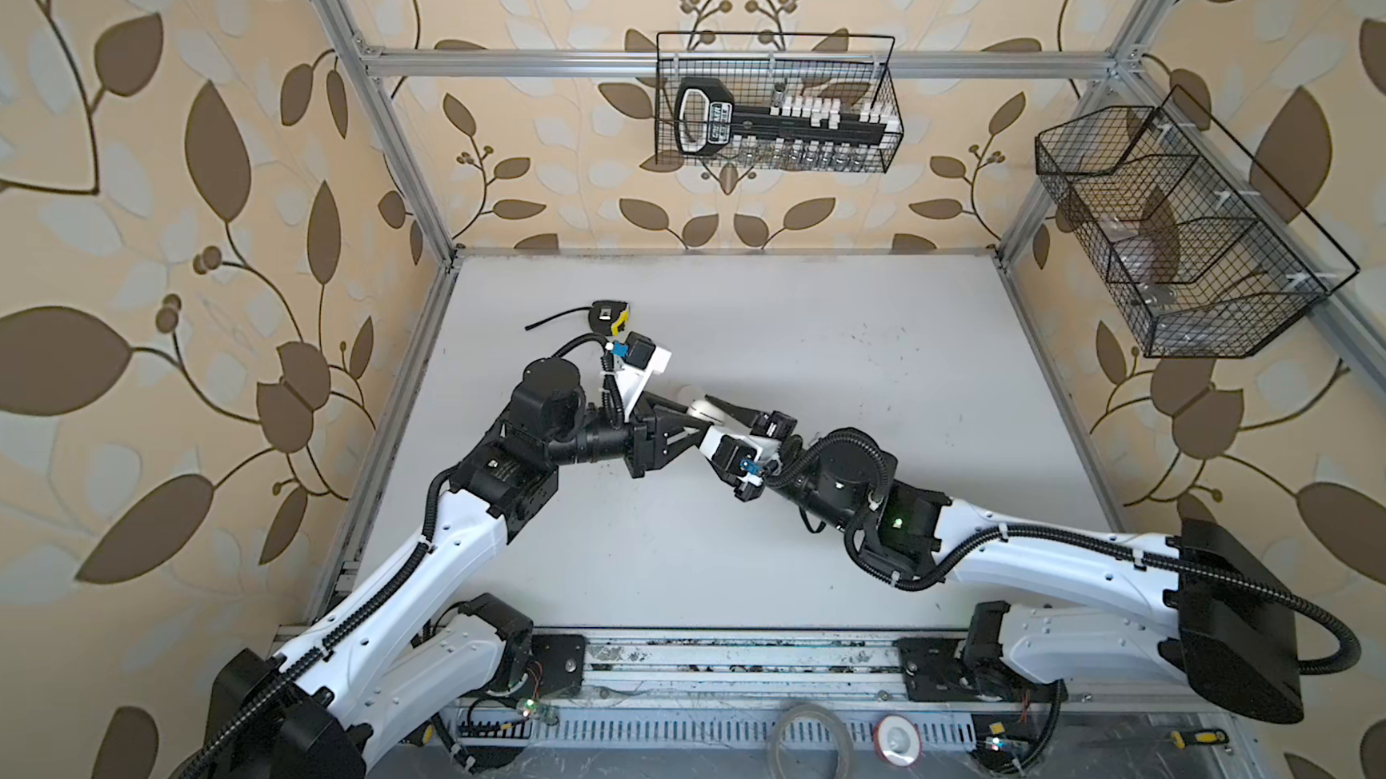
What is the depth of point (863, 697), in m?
0.738
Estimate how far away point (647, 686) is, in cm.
73.9
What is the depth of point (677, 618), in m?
0.799
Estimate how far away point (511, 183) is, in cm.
114.0
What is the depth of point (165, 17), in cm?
61.2
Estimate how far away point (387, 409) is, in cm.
105.1
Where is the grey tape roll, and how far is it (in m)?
(792, 713), 0.688 m
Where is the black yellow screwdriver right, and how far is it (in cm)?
(1202, 736), 69.6 cm
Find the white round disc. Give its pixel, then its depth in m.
(898, 740), 0.700 m
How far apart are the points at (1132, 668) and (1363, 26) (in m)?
0.682
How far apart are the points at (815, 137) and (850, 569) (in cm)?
58.4
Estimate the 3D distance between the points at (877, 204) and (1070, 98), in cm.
35.3
